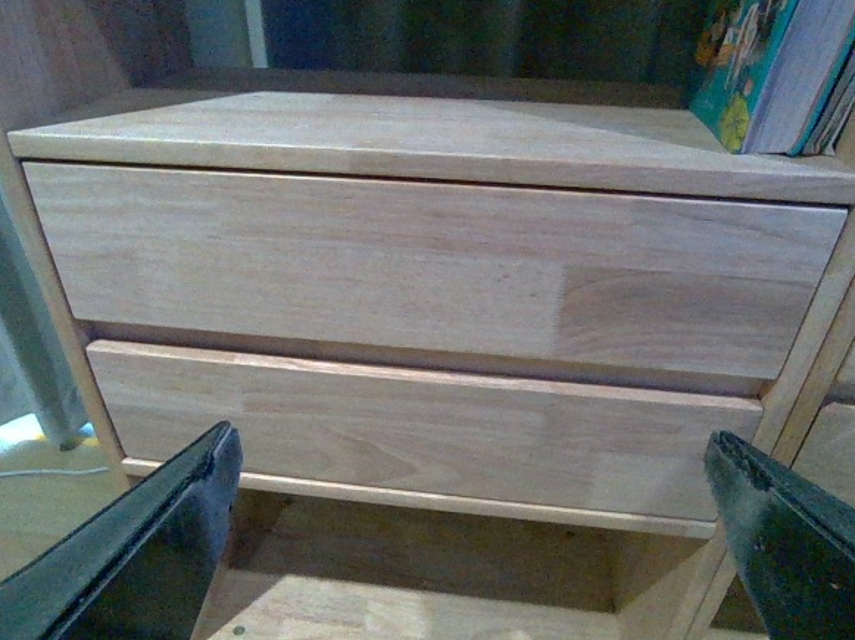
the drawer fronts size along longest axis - 54.4cm
